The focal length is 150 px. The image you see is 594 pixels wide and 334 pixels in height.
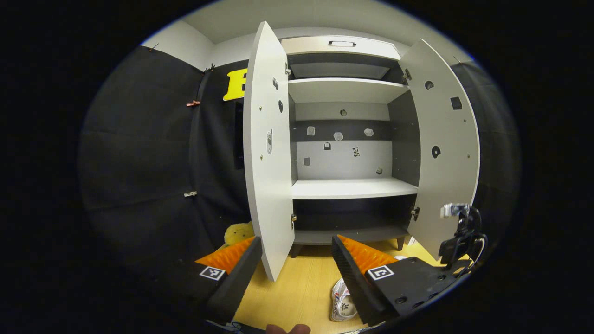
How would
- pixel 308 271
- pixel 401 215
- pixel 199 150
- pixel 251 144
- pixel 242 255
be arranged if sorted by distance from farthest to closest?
1. pixel 199 150
2. pixel 401 215
3. pixel 308 271
4. pixel 251 144
5. pixel 242 255

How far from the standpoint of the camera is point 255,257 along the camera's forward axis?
0.118 m

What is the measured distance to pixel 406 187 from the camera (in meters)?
0.447

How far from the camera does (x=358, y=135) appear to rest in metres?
0.664

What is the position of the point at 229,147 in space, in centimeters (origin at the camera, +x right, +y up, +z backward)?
(-44.2, 15.8, -90.3)

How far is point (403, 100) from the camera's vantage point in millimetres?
437

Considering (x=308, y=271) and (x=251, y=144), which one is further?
(x=308, y=271)

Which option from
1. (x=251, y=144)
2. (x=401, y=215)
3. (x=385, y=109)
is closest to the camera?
(x=251, y=144)

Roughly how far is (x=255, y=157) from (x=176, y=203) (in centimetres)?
85.8

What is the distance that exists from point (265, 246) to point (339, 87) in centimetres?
62.9

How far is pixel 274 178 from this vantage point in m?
0.320

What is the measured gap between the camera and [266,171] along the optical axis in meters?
0.276

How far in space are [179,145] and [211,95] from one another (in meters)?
0.477

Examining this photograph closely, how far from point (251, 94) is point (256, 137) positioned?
0.084 m

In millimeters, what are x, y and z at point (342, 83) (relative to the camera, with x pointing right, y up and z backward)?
(169, 359, -444)

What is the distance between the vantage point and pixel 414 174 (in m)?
0.441

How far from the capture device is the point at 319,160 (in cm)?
71.1

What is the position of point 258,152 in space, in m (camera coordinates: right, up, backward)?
(-0.064, 0.031, -0.241)

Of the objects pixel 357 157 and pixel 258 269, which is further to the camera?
pixel 357 157

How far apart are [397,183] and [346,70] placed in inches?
25.57

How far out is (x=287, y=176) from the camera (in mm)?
429

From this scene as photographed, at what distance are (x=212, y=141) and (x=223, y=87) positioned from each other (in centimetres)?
47.6
